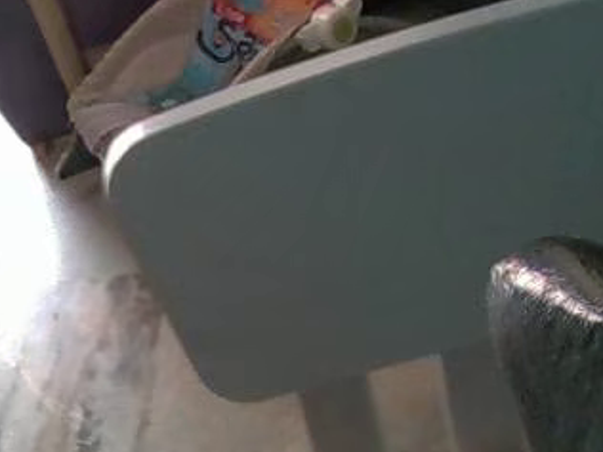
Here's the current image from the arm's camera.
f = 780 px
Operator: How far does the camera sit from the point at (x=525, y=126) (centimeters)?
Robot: About 42.6 centimeters
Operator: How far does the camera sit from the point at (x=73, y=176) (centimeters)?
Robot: About 155.5 centimeters
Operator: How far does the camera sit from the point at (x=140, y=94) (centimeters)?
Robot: About 139.1 centimeters
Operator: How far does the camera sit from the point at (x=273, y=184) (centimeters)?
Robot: About 41.5 centimeters
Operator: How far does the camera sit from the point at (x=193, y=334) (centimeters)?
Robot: About 44.9 centimeters
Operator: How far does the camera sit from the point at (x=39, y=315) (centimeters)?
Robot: About 126.0 centimeters
